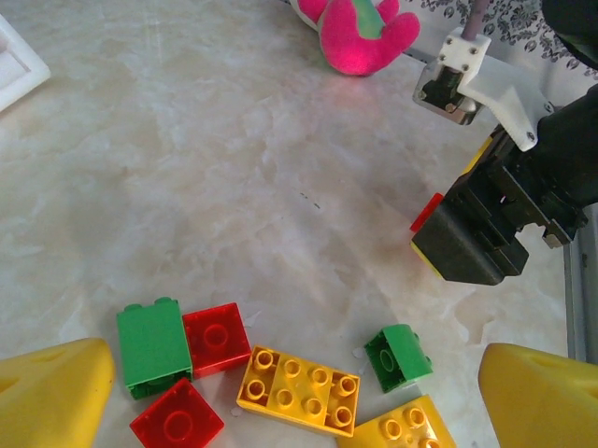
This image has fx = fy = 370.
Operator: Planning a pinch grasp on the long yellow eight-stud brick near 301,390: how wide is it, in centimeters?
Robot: 3 cm.
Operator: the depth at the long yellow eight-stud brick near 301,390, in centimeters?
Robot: 20 cm.
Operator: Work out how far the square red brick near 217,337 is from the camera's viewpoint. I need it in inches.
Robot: 8 in.
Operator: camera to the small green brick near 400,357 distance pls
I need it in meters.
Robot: 0.21 m.
